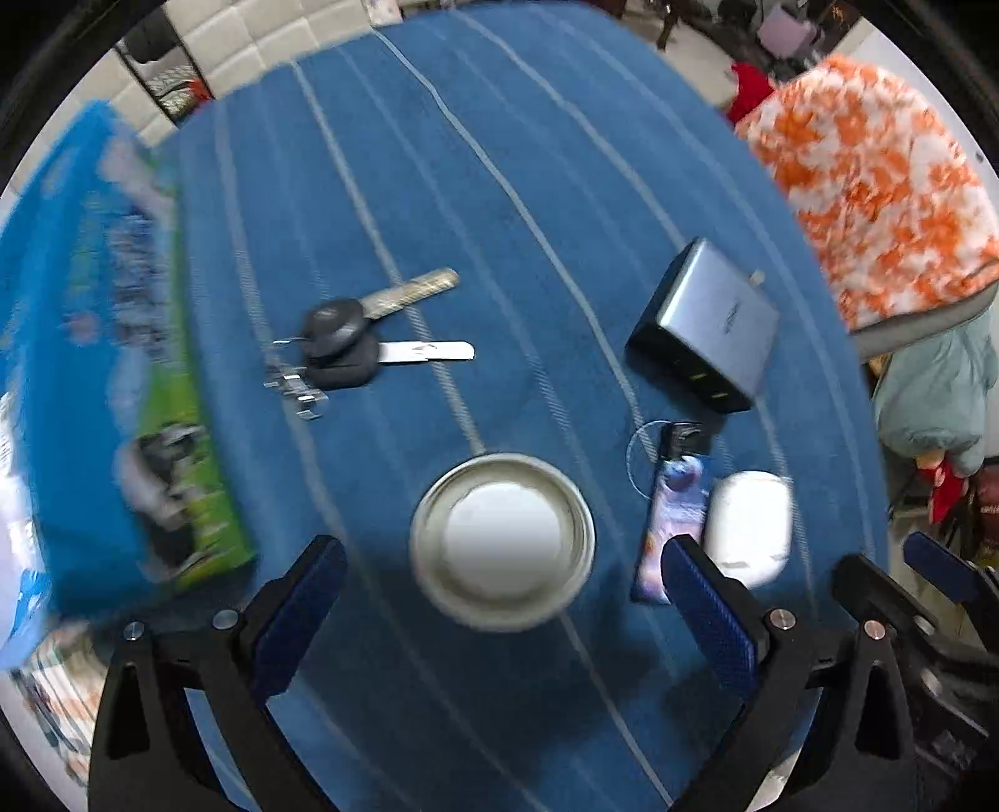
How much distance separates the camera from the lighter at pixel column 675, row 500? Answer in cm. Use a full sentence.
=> In camera coordinates, the lighter at pixel column 675, row 500 has a depth of 16.2 centimeters.
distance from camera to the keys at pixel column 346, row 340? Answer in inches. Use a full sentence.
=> Seen from the camera, the keys at pixel column 346, row 340 lies at a depth of 5.9 inches.
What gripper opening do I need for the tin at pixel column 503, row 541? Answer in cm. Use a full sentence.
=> To fit around the tin at pixel column 503, row 541, the fingers should spread 7.6 centimeters.
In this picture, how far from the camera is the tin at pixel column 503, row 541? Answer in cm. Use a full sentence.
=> Looking through the camera, the tin at pixel column 503, row 541 is about 15.3 centimeters away.
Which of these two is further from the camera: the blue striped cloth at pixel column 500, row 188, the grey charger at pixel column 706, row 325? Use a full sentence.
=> Of the blue striped cloth at pixel column 500, row 188 and the grey charger at pixel column 706, row 325, the more remote from the camera is the blue striped cloth.
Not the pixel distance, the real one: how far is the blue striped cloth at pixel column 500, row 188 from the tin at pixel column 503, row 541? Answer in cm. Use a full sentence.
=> The distance of the blue striped cloth at pixel column 500, row 188 from the tin at pixel column 503, row 541 is about 17.5 centimeters.
